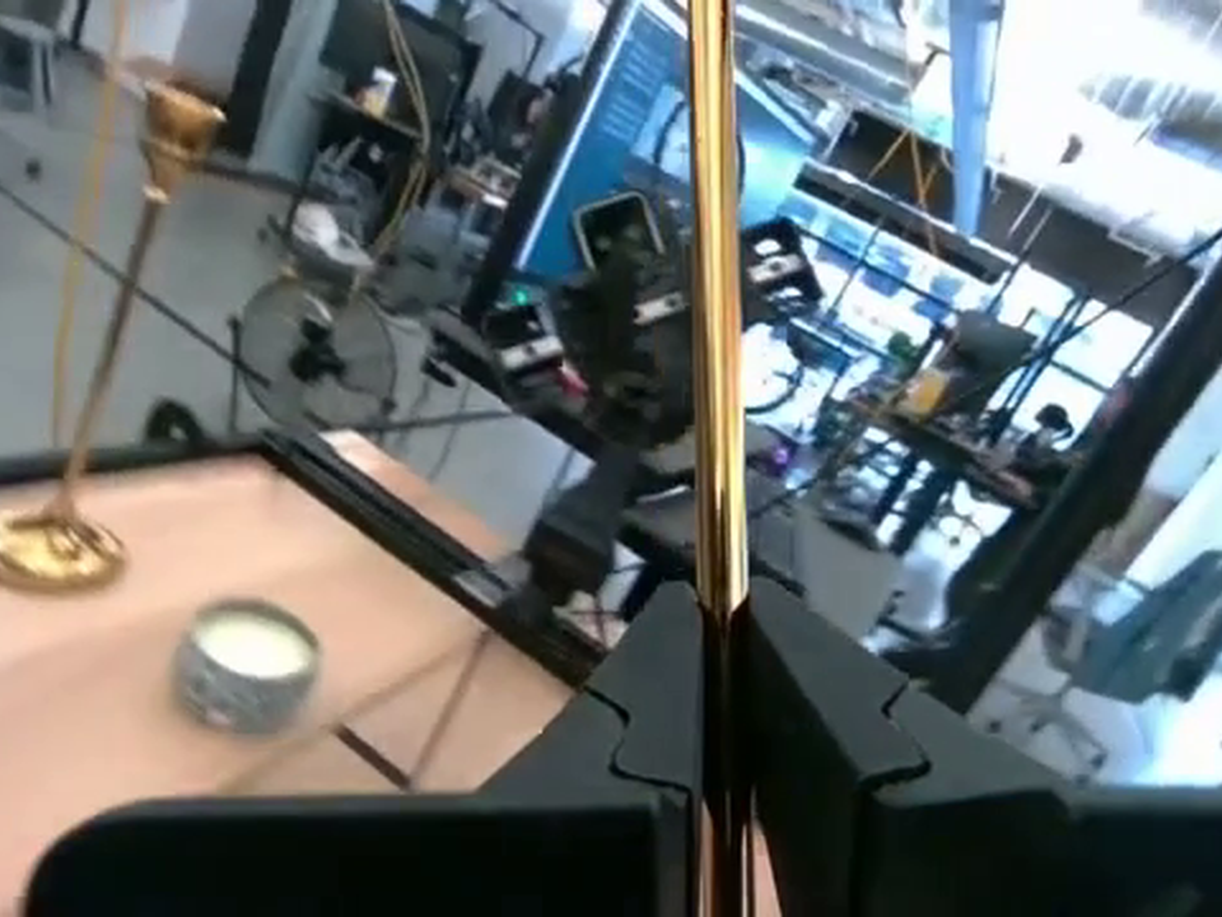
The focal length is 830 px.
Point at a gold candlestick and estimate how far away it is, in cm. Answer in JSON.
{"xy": [44, 551], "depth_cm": 40.5}
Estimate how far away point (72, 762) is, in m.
0.327
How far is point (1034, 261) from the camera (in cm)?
413.3
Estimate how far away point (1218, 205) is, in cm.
385.9
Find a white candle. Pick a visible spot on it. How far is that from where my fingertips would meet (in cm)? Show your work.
Where the fingertips would meet: pixel (707, 611), depth ≈ 11.0 cm
White candle: pixel (253, 645), depth ≈ 39.7 cm
Forward = object depth - fingertip depth = 39.7 - 11.0 = 28.7 cm
Right of the fingertips ≈ -19.3 cm
Down from the fingertips ≈ 6.7 cm
Total distance = sqrt(forward^2 + right^2 + down^2) = sqrt(28.7^2 + (-19.3)^2 + 6.7^2) = 35.2 cm
